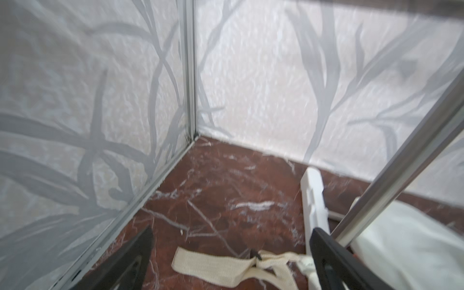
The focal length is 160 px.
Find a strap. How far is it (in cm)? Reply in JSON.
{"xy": [224, 271], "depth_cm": 23.5}
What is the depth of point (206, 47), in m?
0.435
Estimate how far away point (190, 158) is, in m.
0.442
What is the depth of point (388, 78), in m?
0.364
